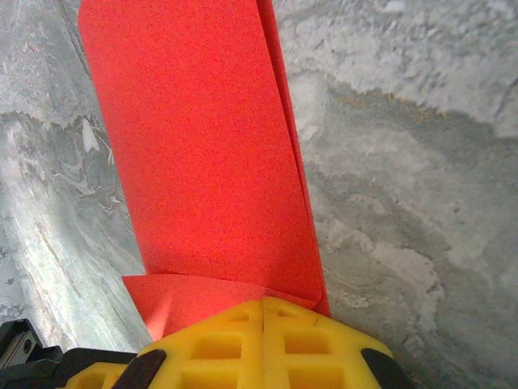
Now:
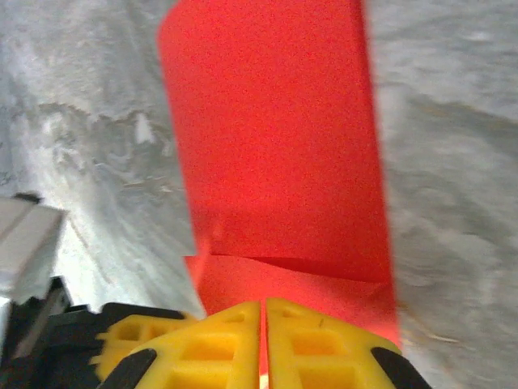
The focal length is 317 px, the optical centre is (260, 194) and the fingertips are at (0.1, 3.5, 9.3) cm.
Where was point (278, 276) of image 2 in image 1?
[218, 293]
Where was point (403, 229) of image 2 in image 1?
[336, 243]
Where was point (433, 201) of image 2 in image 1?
[364, 209]
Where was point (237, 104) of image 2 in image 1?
[163, 105]
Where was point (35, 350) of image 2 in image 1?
out of view
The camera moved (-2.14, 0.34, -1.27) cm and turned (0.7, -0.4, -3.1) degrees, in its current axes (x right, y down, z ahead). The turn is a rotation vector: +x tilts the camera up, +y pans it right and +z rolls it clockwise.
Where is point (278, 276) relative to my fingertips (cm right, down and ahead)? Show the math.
Match in image 1: (218, 293)
Lens distortion: small
Corrected for the turn = (218, 293) rotated by (-0.7, 0.4, 3.1) degrees = (215, 295)
Parallax in x = 215 - 278 = -63 px
Pixels from centre = 215 - 260 = -45 px
Depth = (focal length * move right - pixels from centre * move ahead) / parallax = (317 * (-2.14) - (-45) * (-1.27)) / (-63) = (-678.38 - 57.15) / (-63) = -735.53 / (-63) = 11.7 cm
Right of the camera = (x - centre x) * depth / focal length = (278 - 260) * 11.7 / 317 = 0.7 cm
Down from the camera = (y - centre y) * depth / focal length = (276 - 194) * 11.7 / 317 = 3.0 cm
From the fingertips = (right, down, depth) - fingertips = (0.7, 3.0, 11.7) - (0.1, 3.5, 9.3) = (0.6, -0.5, 2.4) cm
Between the fingers? no
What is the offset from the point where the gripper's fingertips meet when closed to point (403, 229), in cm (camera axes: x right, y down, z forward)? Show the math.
Match in image 1: (336, 243)
Lens distortion: small
Corrected for the turn = (336, 243) rotated by (-0.7, 0.4, 3.1) degrees = (336, 251)
Parallax in x = 336 - 403 = -67 px
Pixels from centre = 336 - 260 = 76 px
Depth = (focal length * move right - pixels from centre * move ahead) / parallax = (317 * (-2.14) - 76 * (-1.27)) / (-67) = (-678.38 - (-96.52)) / (-67) = -581.86 / (-67) = 8.7 cm
Right of the camera = (x - centre x) * depth / focal length = (403 - 260) * 8.7 / 317 = 3.9 cm
Down from the camera = (y - centre y) * depth / focal length = (229 - 194) * 8.7 / 317 = 1.0 cm
From the fingertips = (right, down, depth) - fingertips = (3.9, 1.0, 8.7) - (0.1, 3.5, 9.3) = (3.8, -2.5, -0.6) cm
Between the fingers? no
